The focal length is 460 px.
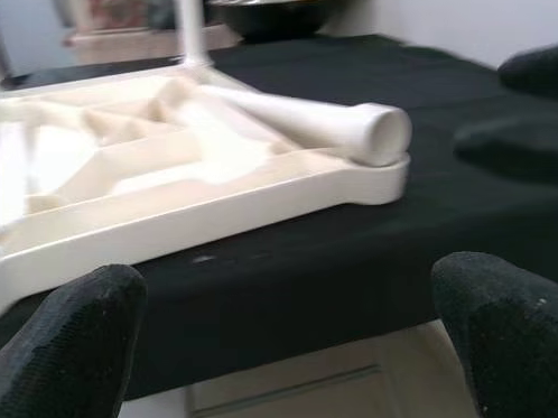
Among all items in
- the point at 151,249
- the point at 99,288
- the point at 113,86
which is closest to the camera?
the point at 99,288

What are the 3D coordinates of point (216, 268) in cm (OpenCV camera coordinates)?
(-4.7, 4.5, 33.9)

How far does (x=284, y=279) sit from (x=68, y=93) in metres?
0.500

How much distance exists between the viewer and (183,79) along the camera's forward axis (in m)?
0.709

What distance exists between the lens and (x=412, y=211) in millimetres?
393

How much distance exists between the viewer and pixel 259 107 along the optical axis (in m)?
0.526

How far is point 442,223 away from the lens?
0.379 meters

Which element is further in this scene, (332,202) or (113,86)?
(113,86)

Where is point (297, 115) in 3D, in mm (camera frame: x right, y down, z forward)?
(18, -91, 448)

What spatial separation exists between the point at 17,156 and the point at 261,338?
30.8 cm

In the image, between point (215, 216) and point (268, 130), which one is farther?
point (268, 130)

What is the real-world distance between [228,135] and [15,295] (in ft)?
0.883

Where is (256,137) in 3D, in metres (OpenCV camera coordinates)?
(-0.024, -0.075, 0.477)

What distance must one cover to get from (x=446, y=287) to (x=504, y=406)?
2.5 cm

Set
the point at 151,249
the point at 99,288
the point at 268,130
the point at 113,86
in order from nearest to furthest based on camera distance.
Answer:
the point at 99,288 → the point at 151,249 → the point at 268,130 → the point at 113,86

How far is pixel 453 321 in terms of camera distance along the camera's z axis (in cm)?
9.1

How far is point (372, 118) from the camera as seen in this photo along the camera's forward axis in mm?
362

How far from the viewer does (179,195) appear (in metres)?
0.379

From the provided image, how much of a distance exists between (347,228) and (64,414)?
0.325 meters

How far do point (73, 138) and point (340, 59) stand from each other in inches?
21.62

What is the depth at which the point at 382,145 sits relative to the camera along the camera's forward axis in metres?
0.377

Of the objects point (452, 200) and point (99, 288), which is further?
point (452, 200)

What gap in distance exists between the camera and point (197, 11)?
71.6 centimetres
